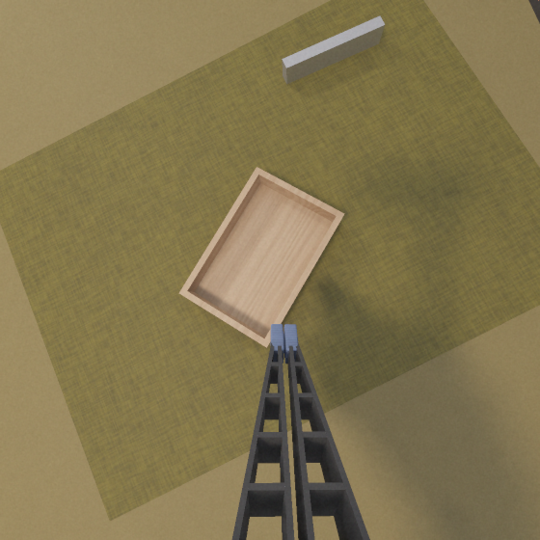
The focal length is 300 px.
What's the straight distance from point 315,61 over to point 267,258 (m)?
approx. 0.17m
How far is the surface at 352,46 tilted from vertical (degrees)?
approx. 0 degrees
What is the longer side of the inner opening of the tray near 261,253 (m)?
approx. 0.11m
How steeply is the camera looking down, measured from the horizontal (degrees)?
approx. 82 degrees
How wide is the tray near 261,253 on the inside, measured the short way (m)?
approx. 0.07m
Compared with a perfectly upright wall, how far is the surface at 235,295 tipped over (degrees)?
approx. 90 degrees
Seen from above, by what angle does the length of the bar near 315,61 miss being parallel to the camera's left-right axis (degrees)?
approx. 23 degrees
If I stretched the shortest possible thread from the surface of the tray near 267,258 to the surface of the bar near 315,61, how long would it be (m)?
approx. 0.09m
